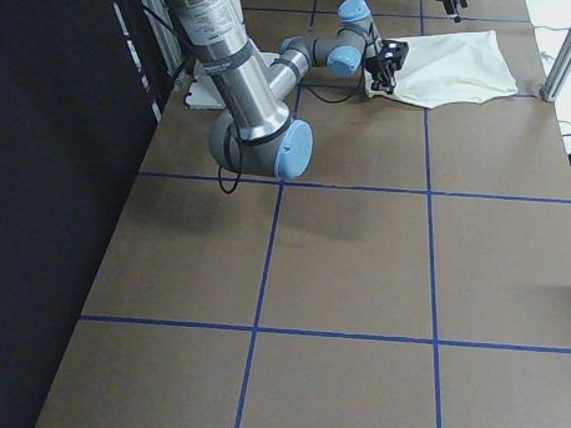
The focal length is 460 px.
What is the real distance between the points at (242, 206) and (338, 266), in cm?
30.6
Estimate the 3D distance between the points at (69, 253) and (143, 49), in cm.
64.3
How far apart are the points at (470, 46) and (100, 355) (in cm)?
139.1
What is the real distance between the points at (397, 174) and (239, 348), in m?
0.605
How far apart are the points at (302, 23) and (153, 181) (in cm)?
80.6
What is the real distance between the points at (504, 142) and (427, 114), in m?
0.242
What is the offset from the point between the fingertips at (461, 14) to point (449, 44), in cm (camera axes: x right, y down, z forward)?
-3.4, 8.8, 3.5
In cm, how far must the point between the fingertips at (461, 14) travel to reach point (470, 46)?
11.0
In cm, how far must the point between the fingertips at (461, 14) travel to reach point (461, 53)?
13.5
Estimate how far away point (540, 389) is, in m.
0.947
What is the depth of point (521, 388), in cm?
94.7
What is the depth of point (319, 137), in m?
1.345
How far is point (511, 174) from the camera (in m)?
1.274
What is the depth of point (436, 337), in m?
1.008
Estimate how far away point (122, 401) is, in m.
0.935
